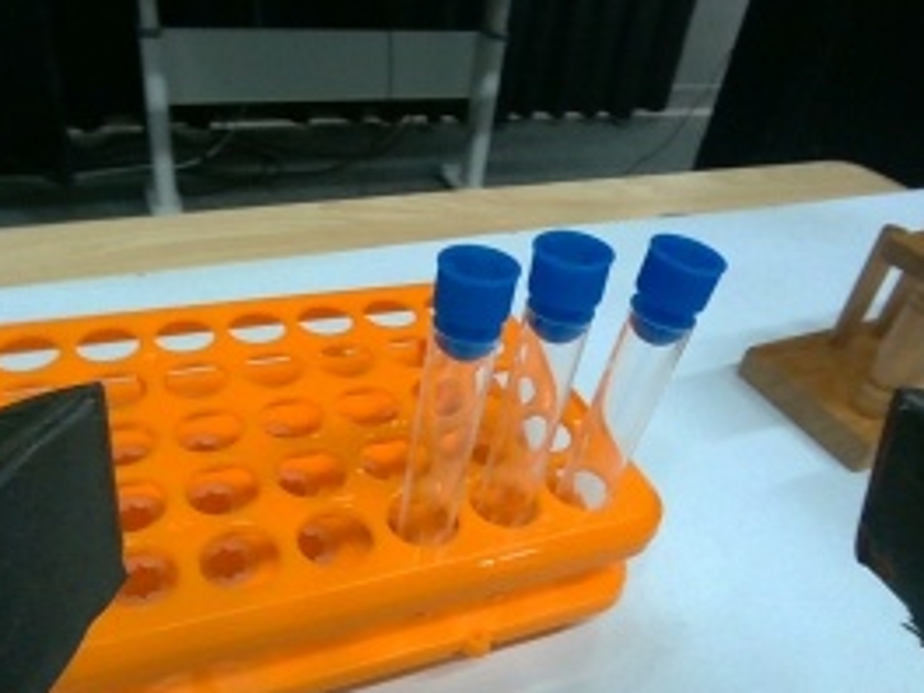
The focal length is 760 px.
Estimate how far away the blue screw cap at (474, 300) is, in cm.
15.2
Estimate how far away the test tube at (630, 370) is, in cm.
16.5
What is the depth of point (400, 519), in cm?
18.8
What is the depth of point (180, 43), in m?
1.535
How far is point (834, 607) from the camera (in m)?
0.242
